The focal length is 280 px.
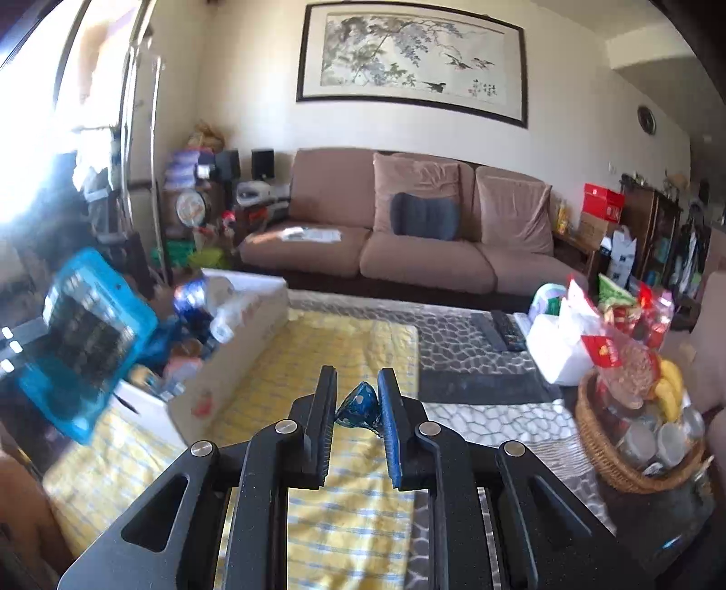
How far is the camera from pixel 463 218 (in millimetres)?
1592

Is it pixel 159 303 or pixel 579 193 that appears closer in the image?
pixel 159 303

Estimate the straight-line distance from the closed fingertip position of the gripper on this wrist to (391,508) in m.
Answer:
0.262

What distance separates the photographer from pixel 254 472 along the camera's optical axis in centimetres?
5.4

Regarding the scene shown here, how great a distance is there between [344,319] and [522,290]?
95.3 centimetres

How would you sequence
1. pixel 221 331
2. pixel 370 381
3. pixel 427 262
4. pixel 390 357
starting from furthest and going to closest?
pixel 427 262 > pixel 390 357 > pixel 370 381 > pixel 221 331

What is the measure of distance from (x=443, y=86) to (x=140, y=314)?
2117 mm

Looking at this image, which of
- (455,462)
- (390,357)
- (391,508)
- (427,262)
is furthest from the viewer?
(427,262)

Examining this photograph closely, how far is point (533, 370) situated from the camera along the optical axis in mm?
508

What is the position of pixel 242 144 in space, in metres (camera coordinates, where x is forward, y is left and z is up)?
(1.771, 0.872, 1.203)

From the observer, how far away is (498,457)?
0.198ft

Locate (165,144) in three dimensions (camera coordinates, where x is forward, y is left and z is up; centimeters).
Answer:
(146.0, 140.2, 116.0)

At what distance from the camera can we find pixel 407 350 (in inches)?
22.81

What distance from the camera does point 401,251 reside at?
1.250 m

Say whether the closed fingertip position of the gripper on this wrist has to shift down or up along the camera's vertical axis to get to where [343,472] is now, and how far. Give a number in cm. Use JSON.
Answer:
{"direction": "down", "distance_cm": 18.8}

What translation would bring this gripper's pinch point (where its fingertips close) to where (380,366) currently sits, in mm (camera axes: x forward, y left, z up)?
(398, -46, -88)

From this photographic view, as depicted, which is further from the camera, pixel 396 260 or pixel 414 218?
pixel 414 218

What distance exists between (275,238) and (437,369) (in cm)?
105.5

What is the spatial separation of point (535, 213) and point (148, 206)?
253.6 centimetres

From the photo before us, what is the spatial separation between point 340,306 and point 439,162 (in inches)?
51.60

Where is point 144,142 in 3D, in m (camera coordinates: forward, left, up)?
(1.252, 1.441, 1.082)

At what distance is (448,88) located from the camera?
1.450 metres

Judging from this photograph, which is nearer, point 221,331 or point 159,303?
point 221,331

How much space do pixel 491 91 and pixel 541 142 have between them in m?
0.530

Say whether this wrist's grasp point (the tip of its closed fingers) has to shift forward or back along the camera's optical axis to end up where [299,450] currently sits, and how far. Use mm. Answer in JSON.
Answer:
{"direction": "back", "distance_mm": 60}

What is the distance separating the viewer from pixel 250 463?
0.057 m

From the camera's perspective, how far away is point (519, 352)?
0.567 meters
